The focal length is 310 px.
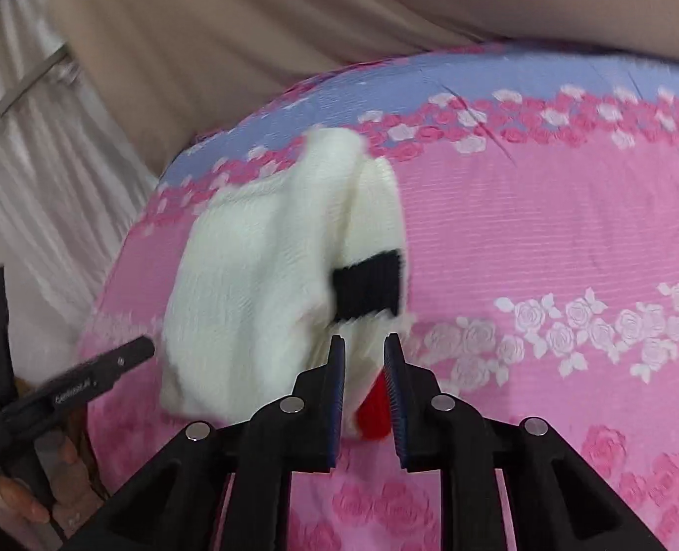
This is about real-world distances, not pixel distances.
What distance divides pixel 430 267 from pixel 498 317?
0.222ft

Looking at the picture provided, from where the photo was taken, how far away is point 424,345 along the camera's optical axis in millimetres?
204

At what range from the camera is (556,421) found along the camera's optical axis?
0.459 ft

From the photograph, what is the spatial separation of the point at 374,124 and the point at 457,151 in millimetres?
131

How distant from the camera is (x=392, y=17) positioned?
0.409m

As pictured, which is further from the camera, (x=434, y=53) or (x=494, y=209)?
(x=434, y=53)

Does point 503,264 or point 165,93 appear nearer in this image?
point 503,264

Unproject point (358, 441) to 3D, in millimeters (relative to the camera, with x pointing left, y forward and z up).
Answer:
(-11, 183, -111)

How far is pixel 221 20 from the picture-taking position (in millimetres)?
421

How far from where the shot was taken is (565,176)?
0.220 metres

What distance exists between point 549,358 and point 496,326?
0.146ft

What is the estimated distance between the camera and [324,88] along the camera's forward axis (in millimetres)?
502

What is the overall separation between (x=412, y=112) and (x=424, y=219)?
19.0 centimetres

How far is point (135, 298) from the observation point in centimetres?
40.4

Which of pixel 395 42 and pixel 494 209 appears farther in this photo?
pixel 395 42

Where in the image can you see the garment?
[260,294]

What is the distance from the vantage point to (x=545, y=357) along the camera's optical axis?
0.535 ft

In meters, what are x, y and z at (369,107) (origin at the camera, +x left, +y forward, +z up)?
(-0.041, 0.398, 0.244)
